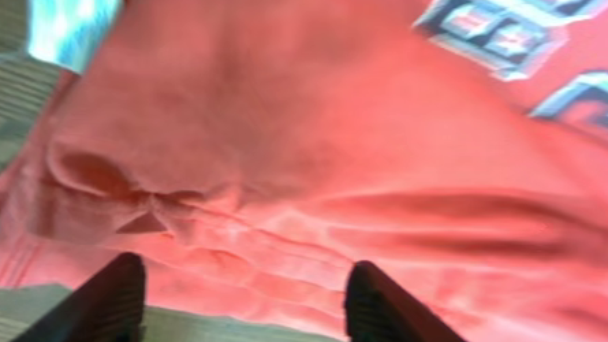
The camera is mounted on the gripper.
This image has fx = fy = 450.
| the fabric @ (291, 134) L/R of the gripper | right |
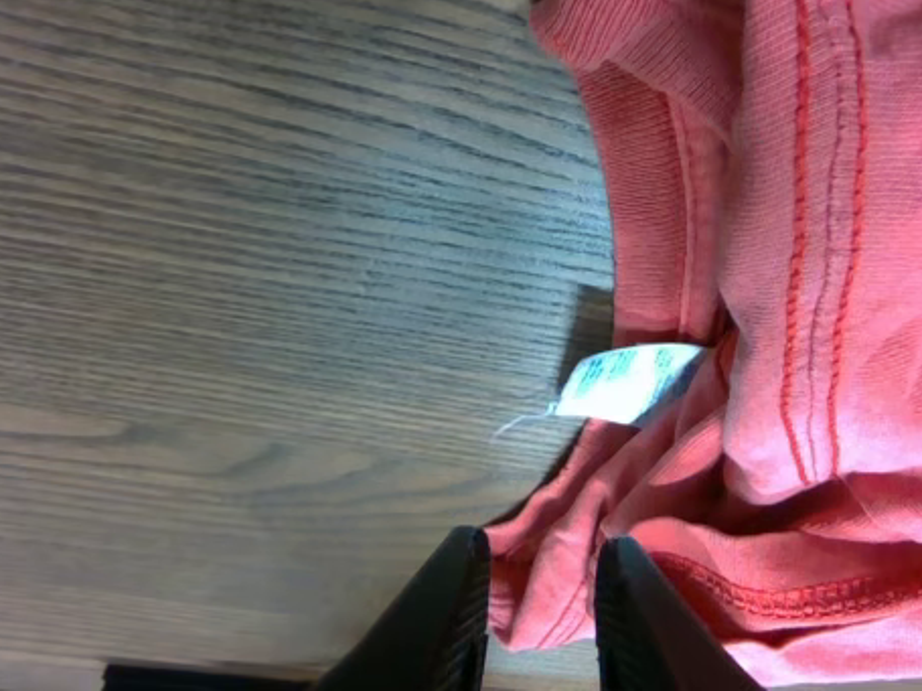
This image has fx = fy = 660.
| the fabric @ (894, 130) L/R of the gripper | right |
